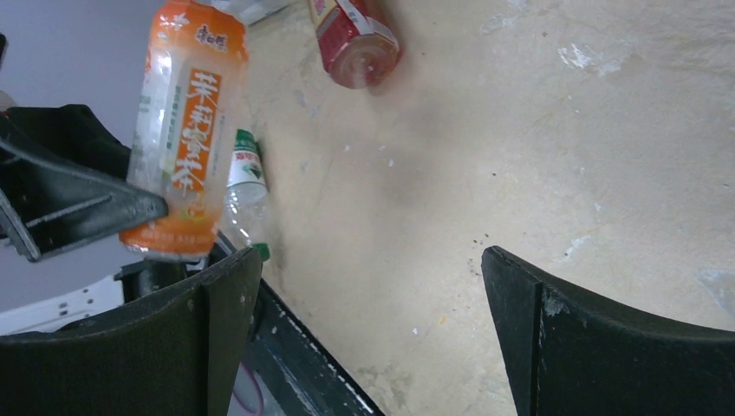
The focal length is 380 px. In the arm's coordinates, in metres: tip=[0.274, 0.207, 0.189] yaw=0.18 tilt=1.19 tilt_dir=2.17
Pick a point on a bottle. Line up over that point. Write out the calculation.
Bottle: at (198, 49)
Going straight down, the gripper lands at: (544, 254)
Gap right in the picture ≈ -0.138 m
Gap up in the picture ≈ 0.134 m
Picture right, in the arm's axes = (cos(yaw), sin(yaw)) = (cos(0.18), sin(0.18)) = (0.984, 0.179)
Picture up, in the arm's axes = (-sin(yaw), cos(yaw)) = (-0.179, 0.984)
Move = gap right · picture right + gap up · picture up = -0.138 · (0.984, 0.179) + 0.134 · (-0.179, 0.984) = (-0.160, 0.107) m
Target = tip + move = (0.274, 0.207) + (-0.160, 0.107) = (0.114, 0.314) m
Distance to move = √((-0.160)² + 0.107²) = 0.192 m
Lined up before moving (within 0.02 m)? 0.192 ≥ 0.02, so no
